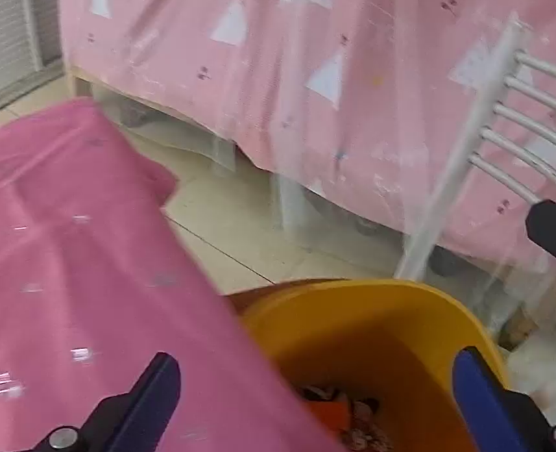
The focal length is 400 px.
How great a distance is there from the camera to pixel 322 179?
101.6cm

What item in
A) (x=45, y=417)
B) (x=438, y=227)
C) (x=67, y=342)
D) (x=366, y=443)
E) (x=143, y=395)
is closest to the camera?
(x=143, y=395)

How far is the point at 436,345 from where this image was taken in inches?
13.70

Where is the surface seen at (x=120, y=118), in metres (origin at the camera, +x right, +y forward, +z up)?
(-0.685, 1.591, 0.468)

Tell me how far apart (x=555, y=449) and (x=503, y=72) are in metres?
0.431

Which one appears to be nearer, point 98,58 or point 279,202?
point 279,202

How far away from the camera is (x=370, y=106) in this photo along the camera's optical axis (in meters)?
0.902

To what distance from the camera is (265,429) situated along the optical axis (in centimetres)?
13.8

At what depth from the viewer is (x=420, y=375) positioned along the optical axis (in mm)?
379

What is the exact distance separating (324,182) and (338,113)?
186 millimetres

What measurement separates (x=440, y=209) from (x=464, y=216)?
41.2cm

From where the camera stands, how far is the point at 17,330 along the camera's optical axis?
0.507 feet

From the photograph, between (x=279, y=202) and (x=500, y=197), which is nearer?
(x=500, y=197)

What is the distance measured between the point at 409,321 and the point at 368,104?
67.1cm

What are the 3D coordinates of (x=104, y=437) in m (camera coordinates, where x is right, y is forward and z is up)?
(-0.038, 0.070, -0.044)

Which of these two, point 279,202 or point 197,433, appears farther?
point 279,202

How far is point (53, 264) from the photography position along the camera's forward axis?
18.2 cm

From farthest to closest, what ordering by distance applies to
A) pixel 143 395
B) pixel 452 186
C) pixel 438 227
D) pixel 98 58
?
1. pixel 98 58
2. pixel 438 227
3. pixel 452 186
4. pixel 143 395

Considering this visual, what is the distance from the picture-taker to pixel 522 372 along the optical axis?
94.8 centimetres

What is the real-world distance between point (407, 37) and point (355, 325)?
0.727m

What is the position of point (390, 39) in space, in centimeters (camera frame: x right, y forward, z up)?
(24.8, 82.1, 43.2)

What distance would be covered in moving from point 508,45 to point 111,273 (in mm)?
435

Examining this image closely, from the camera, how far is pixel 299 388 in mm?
428
